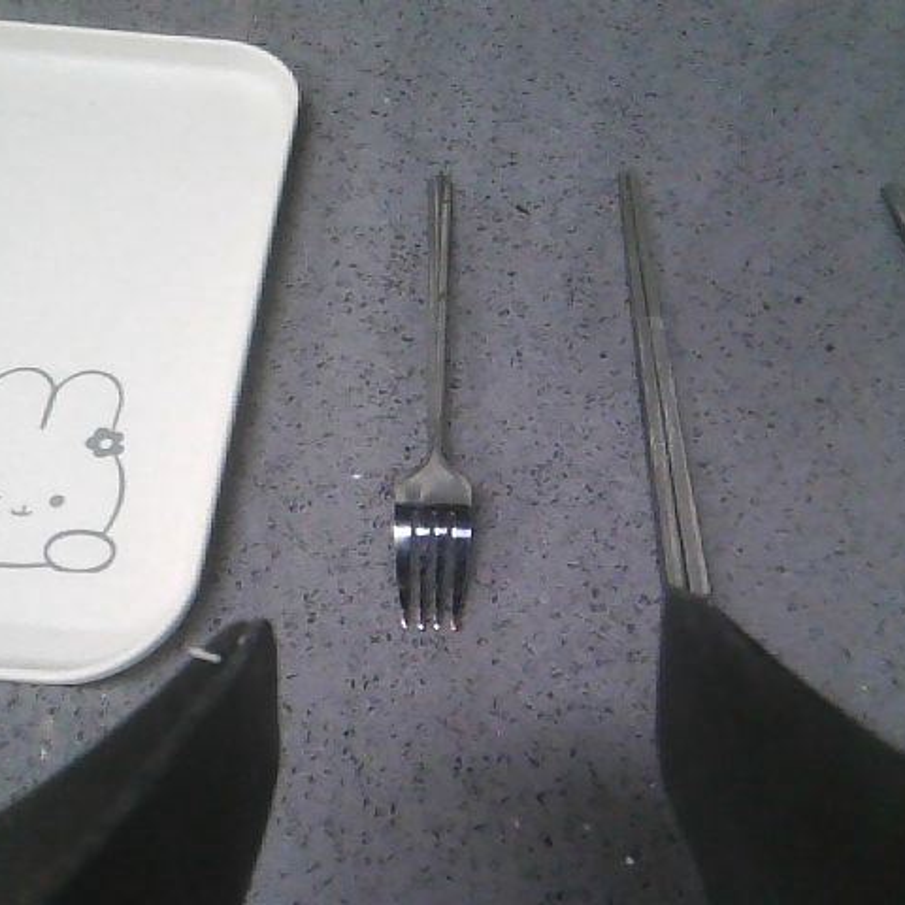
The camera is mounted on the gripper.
1. Distance from the jaw tips to the metal fork @ [430, 526] along the approach axis? (Unit: centimeters) Tell me briefly.
It's 16.0 cm.
2. Distance from the jaw tips to the metal utensil handle @ [904, 208] along the approach axis? (Unit: centimeters) Tell me briefly.
It's 28.4 cm.
3. In the wrist camera image, what side-to-side and up-down translation aligns the tool tip with the metal utensil handle @ [904, 208]? (Unit: centimeters) Use a full sentence.
Move 17.3 cm to the right and 2.3 cm up to align with the metal utensil handle @ [904, 208].
4. Q: lateral offset of the metal fork @ [430, 526] from the end effector's fingertips. (Unit: centimeters) Tell me briefly.
Close to 1.2 cm to the left.
